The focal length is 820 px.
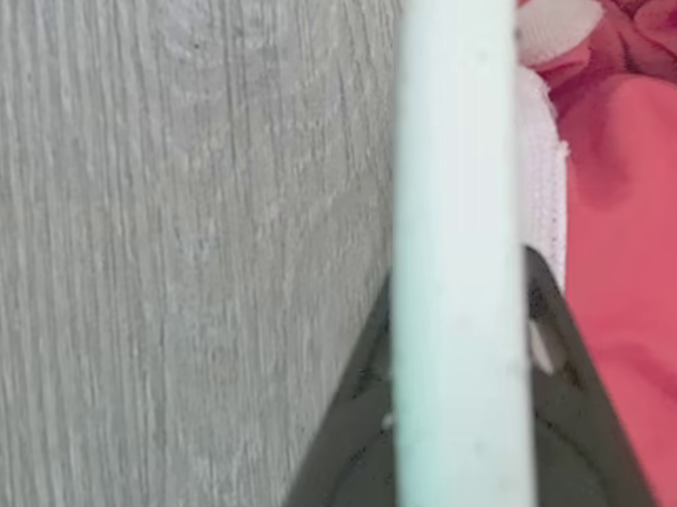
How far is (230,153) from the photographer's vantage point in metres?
0.23

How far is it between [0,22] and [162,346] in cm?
9.2

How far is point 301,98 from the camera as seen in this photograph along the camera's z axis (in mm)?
226

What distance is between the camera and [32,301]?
22.2 cm

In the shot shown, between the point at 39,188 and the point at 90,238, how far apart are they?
0.02 meters

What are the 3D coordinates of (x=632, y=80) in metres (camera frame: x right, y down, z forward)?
(0.066, -0.039, 0.174)

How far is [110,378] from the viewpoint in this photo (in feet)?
0.74

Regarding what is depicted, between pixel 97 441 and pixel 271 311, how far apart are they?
5.3 cm

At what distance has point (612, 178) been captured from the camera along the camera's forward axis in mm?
170

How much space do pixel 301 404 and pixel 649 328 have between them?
0.331 feet

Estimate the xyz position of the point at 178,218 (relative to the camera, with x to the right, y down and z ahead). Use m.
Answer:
(-0.041, -0.010, 0.224)

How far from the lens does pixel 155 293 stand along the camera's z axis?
0.23m

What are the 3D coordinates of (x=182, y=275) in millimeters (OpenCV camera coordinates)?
(-40, 5, 225)

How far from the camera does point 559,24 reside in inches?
6.95

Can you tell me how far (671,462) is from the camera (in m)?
0.17

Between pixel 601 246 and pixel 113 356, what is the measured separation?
128 mm

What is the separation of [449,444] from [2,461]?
0.599ft

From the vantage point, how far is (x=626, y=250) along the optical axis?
16.7cm
